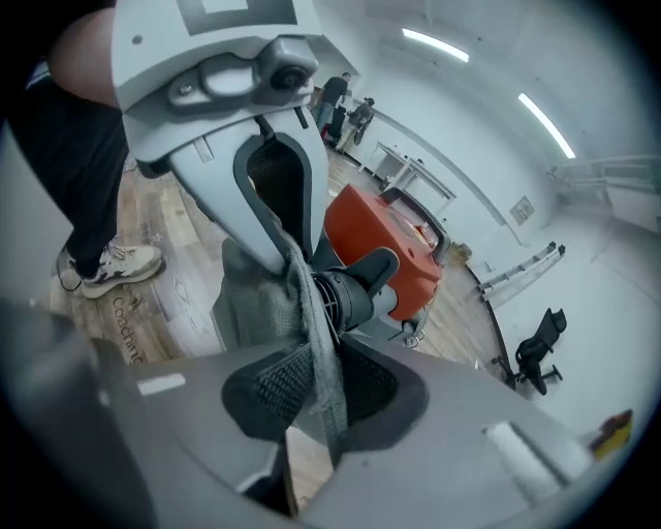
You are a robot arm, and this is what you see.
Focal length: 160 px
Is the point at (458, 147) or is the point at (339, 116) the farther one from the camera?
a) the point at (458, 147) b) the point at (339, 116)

b)

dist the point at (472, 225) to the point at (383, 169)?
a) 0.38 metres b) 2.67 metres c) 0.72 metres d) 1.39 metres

b)

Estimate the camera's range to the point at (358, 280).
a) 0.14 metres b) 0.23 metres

a)

